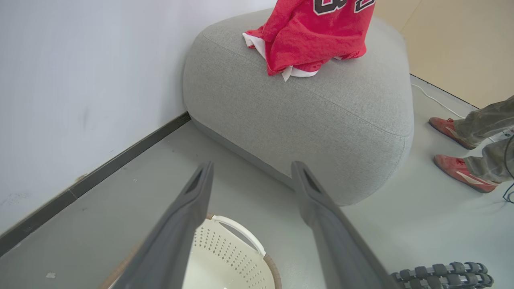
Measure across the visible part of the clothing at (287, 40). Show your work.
Physical size ≈ 23.9 cm
Edges: (244, 40), (365, 40)
Size in pixels = 365 - 244 = 121 px
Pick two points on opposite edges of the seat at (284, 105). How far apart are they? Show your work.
Physical size ≈ 55.6 cm
Edges: (182, 96), (413, 117)
Size in pixels = sqrt((413 - 182)^2 + (117 - 96)^2) = 232 px
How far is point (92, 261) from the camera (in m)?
0.39
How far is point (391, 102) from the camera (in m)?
0.39
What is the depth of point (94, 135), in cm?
42.5
